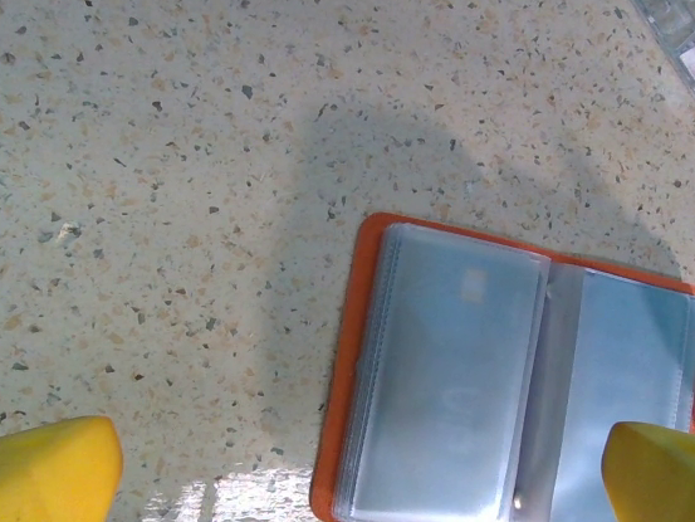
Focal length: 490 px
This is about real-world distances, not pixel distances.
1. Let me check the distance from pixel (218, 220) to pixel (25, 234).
53 millimeters
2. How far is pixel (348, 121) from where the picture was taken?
166 millimeters
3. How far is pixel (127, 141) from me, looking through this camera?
147 millimeters
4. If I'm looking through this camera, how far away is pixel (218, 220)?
153 millimeters
